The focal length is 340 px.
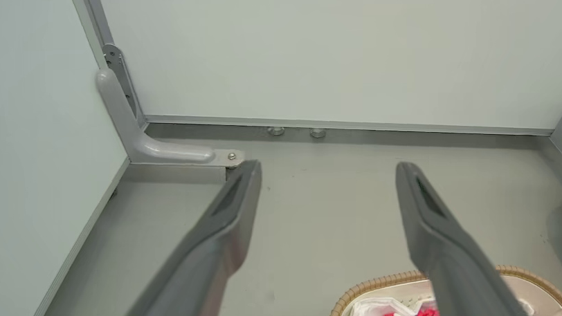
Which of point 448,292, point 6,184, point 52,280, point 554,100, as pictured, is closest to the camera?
point 448,292

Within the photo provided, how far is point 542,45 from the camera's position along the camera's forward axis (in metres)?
0.59

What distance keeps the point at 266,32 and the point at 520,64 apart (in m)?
0.50

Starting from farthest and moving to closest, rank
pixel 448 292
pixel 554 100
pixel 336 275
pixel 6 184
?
1. pixel 554 100
2. pixel 336 275
3. pixel 6 184
4. pixel 448 292

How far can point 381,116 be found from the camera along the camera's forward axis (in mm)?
726

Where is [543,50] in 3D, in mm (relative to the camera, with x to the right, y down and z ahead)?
(509, -210, 594)

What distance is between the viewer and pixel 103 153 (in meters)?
0.58

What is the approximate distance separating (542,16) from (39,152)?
32.25 inches

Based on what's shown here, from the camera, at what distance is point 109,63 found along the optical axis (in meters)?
0.68

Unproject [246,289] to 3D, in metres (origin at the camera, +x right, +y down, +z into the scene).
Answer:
(-0.054, 0.210, 0.552)

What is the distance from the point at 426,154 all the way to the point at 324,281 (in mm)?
406

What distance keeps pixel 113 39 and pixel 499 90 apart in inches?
30.15

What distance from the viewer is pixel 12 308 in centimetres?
41.0

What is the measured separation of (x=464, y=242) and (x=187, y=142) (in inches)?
31.36

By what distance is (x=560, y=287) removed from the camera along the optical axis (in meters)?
0.52

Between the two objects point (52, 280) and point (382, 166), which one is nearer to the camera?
point (52, 280)

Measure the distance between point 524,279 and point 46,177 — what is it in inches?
24.15

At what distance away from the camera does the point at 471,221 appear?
624 millimetres

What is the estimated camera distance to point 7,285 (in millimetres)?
401

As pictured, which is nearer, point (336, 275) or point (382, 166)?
point (336, 275)

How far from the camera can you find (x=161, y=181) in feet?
2.40

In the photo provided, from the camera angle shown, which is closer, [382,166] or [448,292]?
[448,292]

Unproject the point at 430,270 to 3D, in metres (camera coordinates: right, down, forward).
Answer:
(0.036, 0.027, 0.078)
